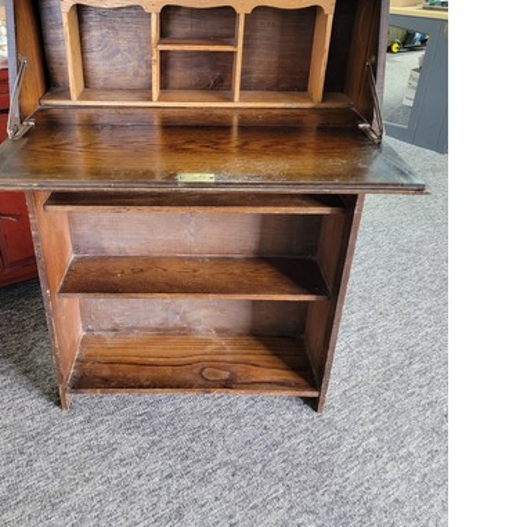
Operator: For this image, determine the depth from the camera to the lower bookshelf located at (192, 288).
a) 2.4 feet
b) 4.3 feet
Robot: b
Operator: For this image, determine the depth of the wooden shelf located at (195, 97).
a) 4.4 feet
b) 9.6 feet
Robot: a
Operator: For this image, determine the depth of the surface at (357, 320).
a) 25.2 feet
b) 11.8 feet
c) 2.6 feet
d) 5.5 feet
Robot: d
